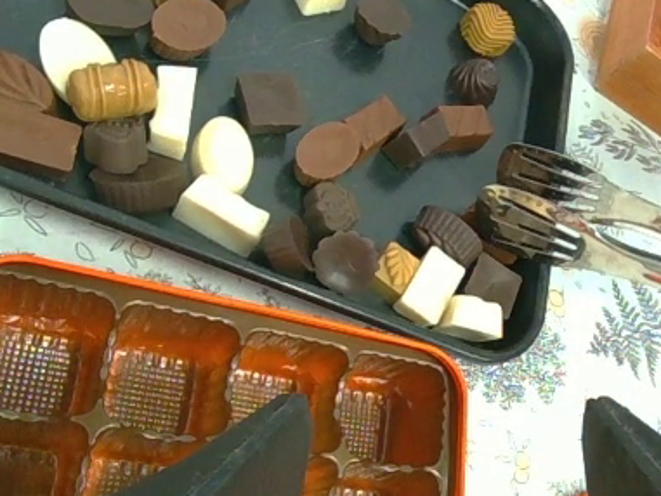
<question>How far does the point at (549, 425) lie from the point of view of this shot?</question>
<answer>37.1 centimetres.</answer>
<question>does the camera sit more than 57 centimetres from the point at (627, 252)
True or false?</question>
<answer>False.</answer>
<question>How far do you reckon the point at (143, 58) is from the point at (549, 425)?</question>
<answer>26.1 centimetres.</answer>
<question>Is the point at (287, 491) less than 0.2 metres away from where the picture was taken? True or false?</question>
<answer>True.</answer>
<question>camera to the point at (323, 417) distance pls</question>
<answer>29.7 centimetres.</answer>
